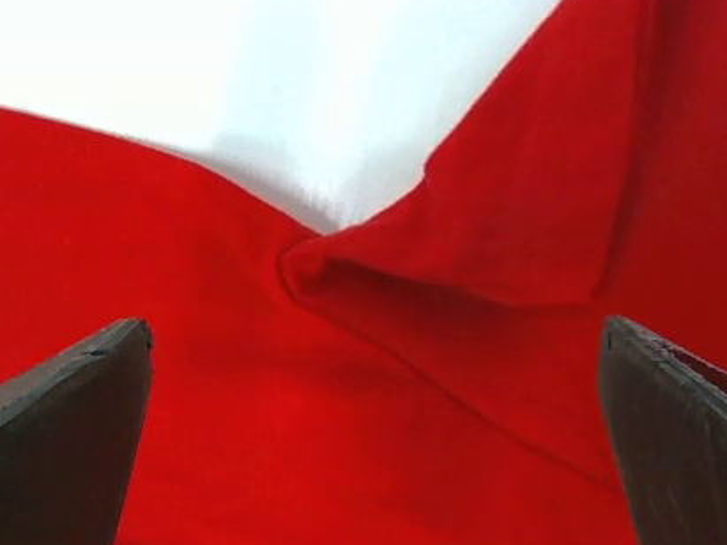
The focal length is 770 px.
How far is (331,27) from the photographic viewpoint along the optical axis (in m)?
0.197

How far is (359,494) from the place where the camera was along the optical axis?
0.200 meters

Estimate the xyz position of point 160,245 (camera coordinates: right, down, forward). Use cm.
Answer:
(-5.6, -0.8, 21.3)

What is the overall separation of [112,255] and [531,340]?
0.118 metres

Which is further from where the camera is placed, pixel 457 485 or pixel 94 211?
pixel 94 211

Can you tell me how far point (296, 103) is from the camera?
201 millimetres

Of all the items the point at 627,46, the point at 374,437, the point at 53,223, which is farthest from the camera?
the point at 53,223

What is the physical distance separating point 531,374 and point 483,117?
0.064 meters

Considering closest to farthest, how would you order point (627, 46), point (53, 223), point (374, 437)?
1. point (627, 46)
2. point (374, 437)
3. point (53, 223)

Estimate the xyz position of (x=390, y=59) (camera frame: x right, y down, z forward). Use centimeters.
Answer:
(0.7, -5.4, 19.3)

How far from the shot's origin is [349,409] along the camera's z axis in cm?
20.0

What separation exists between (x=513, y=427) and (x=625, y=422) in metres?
0.057

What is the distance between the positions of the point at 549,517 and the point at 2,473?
0.134 m

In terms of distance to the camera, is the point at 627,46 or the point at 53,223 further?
the point at 53,223

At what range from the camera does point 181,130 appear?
8.30 inches

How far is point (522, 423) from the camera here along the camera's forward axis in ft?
0.615

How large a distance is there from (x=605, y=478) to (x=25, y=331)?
167 mm

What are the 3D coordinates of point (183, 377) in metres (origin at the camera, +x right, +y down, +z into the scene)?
(-0.050, 0.029, 0.213)

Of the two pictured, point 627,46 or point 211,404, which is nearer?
point 627,46

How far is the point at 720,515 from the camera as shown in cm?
9.6

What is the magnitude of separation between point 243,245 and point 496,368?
7.4 cm

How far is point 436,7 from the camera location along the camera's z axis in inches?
7.43

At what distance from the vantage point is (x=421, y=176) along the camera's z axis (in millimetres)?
192
